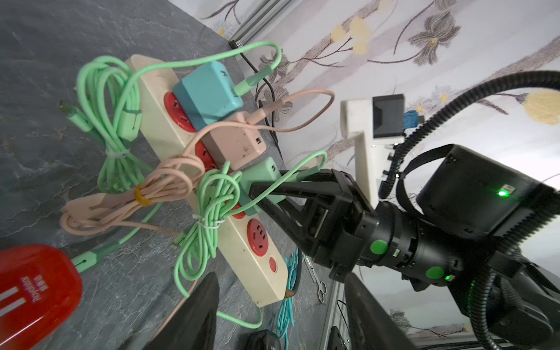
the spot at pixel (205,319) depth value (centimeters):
8.0
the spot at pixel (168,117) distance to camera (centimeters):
14.8
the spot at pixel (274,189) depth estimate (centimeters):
17.0
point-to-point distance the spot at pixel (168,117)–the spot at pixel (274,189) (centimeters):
9.8
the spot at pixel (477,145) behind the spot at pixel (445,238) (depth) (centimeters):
27.2
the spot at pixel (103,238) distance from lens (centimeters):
17.1
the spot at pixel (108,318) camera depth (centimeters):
15.5
